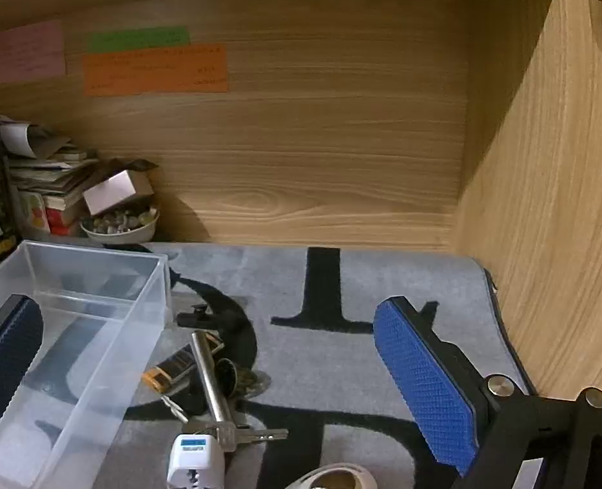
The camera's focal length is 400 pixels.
The estimated depth of the surface at (476, 11) from the camera is 0.400 m.
The estimated depth of the surface at (113, 29) from the camera is 0.432 m.
The estimated depth of the surface at (59, 136) from the camera is 0.499 m.
The estimated depth of the surface at (278, 199) from the camera is 0.547 m.
The estimated depth of the surface at (403, 76) from the camera is 0.467 m.
The estimated depth of the surface at (0, 189) from the camera is 0.365 m.
In camera coordinates, the surface at (407, 237) has a depth of 0.569 m.
